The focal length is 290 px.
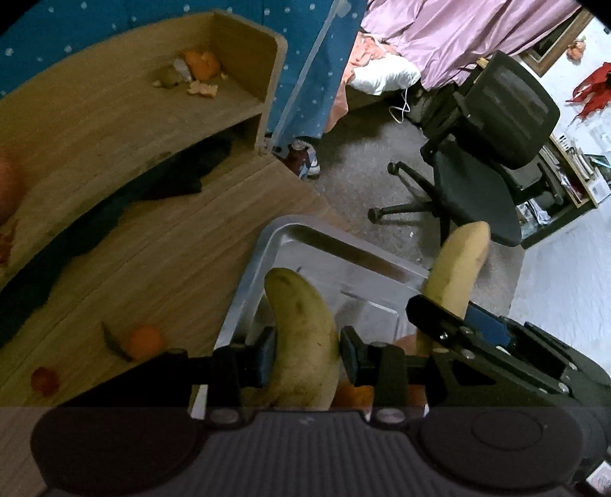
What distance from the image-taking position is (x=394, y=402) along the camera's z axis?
6.7 centimetres

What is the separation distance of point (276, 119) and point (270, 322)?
1.106 ft

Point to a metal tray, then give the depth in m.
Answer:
(248, 283), 0.228 m

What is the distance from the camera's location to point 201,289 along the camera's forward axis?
0.23 meters

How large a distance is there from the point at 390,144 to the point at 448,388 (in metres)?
1.72

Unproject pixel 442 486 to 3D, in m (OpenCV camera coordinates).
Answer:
(0.024, 0.039, 0.034)

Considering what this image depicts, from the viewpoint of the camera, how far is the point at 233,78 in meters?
0.24

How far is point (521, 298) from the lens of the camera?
1.33 m

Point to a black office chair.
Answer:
(489, 153)

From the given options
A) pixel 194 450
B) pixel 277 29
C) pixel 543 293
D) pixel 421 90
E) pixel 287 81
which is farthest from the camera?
pixel 421 90

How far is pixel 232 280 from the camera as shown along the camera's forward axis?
240 mm

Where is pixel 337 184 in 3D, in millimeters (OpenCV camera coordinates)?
(142, -379, 1291)

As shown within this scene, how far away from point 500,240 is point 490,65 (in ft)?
2.34

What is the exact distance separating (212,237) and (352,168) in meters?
1.25

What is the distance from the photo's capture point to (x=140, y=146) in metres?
0.19

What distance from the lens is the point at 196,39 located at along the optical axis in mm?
209

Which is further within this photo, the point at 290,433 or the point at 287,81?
the point at 287,81

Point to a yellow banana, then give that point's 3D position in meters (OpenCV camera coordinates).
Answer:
(306, 329), at (0.000, 0.032, 0.139)

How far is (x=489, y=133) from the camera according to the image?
0.96 metres

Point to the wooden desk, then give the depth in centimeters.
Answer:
[153,249], 22.8 centimeters

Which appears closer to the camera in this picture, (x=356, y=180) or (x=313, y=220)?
(x=313, y=220)

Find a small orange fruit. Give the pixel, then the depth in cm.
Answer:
(145,340), 17.9 cm
